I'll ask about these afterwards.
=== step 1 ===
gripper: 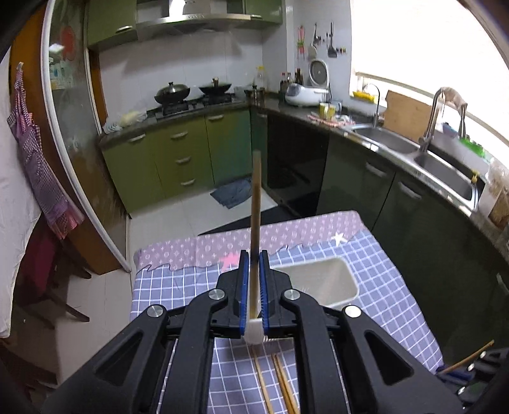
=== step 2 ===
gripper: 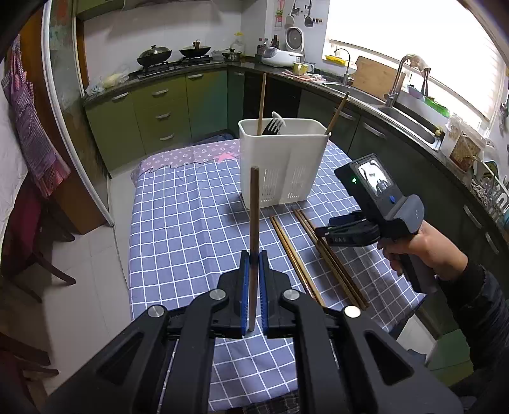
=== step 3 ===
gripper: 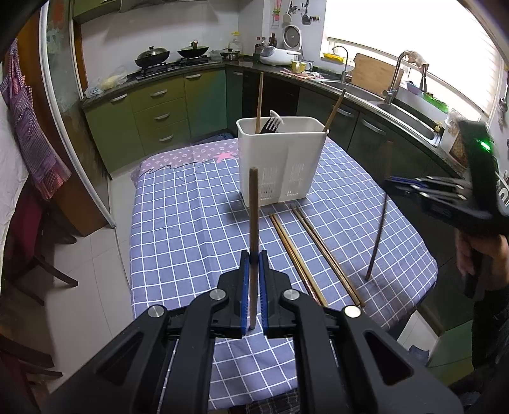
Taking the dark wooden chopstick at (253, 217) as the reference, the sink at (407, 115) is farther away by 2 feet.
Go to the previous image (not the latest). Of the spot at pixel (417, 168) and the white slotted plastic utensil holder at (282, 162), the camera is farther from the spot at pixel (417, 168).
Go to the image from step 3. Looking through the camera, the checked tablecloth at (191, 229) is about 1 foot away.
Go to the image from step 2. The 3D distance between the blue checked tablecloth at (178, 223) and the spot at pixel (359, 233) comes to 1 foot.
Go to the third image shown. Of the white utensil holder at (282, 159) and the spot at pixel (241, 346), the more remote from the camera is the white utensil holder at (282, 159).
